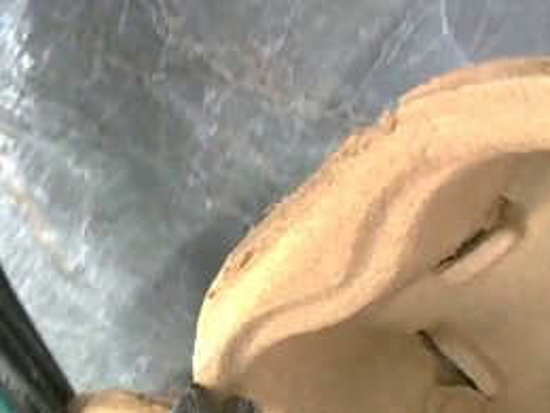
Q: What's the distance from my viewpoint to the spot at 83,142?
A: 22.4 cm or so.
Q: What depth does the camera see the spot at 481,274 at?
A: 17.6 cm.
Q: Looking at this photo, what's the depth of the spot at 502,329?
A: Approximately 18.3 cm.
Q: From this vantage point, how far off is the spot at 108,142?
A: It's 22.2 cm away.
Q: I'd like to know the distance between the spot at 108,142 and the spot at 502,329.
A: The distance is about 11.1 cm.
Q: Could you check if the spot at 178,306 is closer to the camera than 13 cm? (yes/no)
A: no
